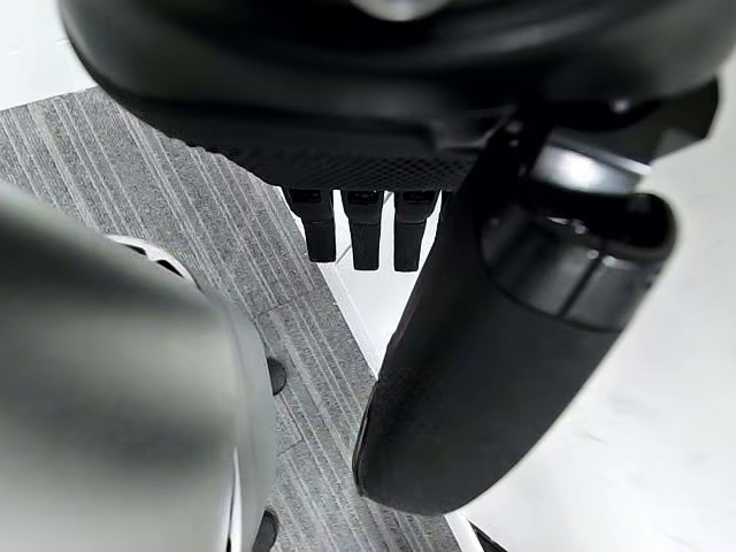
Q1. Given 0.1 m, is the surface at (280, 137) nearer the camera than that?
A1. yes

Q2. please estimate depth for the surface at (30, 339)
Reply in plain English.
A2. From the look of it, the surface at (30, 339) is 0.078 m from the camera.

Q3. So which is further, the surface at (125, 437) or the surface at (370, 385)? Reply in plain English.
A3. Looking at the surface at (125, 437) and the surface at (370, 385), the one further back is the surface at (370, 385).

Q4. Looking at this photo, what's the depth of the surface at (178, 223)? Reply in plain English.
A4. Relative to the camera, the surface at (178, 223) sits at a depth of 0.531 m.

